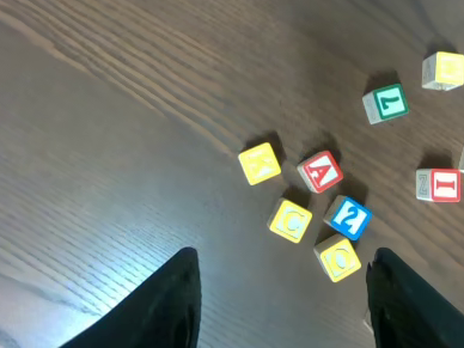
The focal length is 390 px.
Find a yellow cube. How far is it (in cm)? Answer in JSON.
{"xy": [258, 160], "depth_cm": 34.9}
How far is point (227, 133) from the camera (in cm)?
37.7
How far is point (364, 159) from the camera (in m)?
0.391
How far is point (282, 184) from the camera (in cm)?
37.9
